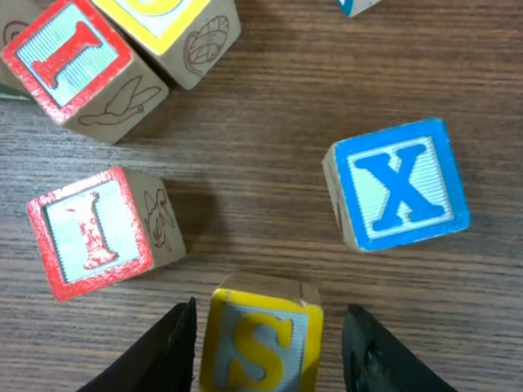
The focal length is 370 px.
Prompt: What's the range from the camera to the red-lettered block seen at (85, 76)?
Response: 10.3 centimetres.

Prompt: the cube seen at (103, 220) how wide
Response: 3.9 centimetres.

